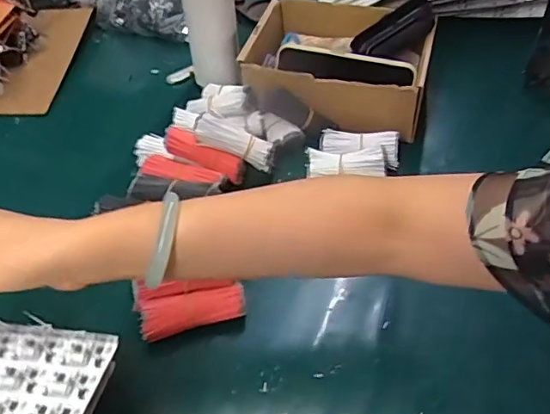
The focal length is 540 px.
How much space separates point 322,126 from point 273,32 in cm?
18.2

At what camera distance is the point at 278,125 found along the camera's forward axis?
65.4cm

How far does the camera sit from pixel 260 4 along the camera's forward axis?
851mm

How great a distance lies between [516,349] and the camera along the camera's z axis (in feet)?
1.50

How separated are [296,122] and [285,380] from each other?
312mm

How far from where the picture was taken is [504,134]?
72.2cm

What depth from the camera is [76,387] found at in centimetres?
34.3

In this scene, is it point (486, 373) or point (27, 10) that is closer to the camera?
point (486, 373)

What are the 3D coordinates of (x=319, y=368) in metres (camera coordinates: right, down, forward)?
(0.038, 0.137, 0.466)

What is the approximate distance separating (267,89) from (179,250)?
320mm

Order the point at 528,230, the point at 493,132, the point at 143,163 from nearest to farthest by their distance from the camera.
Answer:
the point at 528,230
the point at 143,163
the point at 493,132

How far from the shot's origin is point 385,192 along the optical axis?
14.75 inches

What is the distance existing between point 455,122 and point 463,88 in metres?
0.05

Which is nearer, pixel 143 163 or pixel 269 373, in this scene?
pixel 269 373

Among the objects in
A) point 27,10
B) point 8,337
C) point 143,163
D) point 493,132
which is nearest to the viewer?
point 8,337

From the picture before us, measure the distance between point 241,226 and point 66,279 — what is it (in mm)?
120

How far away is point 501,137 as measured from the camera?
723mm

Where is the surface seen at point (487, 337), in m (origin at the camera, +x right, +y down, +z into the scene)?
(0.183, 0.112, 0.466)

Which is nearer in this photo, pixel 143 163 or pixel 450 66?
pixel 143 163

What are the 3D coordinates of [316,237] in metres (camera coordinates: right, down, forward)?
(0.029, 0.021, 0.376)

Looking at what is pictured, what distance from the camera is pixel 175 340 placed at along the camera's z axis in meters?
0.49

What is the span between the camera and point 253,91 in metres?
0.64

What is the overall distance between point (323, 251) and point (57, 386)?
19.1 cm
